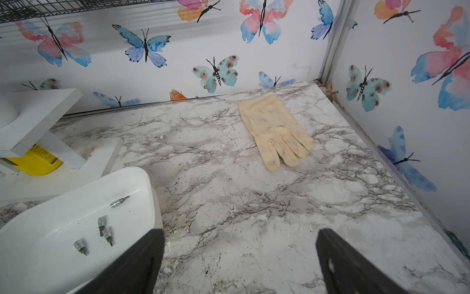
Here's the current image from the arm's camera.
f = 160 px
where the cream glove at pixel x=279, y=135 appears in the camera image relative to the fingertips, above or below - Above.
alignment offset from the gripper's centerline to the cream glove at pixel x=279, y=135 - 11 cm to the right / 8 cm down.
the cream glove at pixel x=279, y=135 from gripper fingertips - 35 cm.
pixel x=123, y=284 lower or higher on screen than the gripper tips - Lower.
